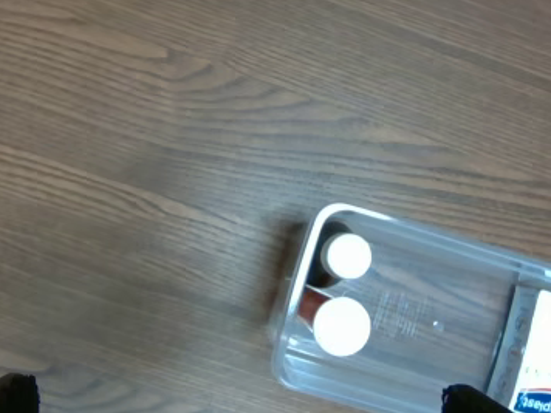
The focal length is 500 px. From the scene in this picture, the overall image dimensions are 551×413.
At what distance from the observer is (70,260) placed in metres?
0.403

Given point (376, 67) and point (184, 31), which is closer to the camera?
point (184, 31)

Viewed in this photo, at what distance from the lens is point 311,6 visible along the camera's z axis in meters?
0.457

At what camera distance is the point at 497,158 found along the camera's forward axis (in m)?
0.479

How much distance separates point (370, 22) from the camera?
1.527 feet

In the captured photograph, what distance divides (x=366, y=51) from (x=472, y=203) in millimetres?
168

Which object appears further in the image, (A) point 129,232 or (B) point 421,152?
(B) point 421,152

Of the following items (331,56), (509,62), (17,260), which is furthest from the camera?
(509,62)

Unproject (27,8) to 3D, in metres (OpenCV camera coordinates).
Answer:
(-0.208, -0.166, 0.411)

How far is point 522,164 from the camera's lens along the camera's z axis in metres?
0.483

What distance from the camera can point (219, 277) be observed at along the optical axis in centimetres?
42.5

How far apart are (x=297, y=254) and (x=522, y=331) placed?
0.206m

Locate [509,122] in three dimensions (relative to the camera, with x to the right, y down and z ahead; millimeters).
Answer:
(216, -77, 484)

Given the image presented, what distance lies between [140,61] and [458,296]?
349mm

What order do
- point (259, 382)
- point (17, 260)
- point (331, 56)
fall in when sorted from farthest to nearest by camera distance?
point (331, 56) → point (259, 382) → point (17, 260)

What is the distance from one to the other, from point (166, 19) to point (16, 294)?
0.866 ft

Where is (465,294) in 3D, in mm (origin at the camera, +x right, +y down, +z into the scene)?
(170, 80, 464)

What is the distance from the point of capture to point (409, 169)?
1.518 feet

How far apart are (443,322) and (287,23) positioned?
0.300 metres

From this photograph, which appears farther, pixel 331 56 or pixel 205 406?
pixel 331 56

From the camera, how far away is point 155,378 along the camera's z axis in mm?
409

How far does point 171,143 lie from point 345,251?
7.32 inches

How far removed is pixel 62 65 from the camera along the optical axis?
0.413 m
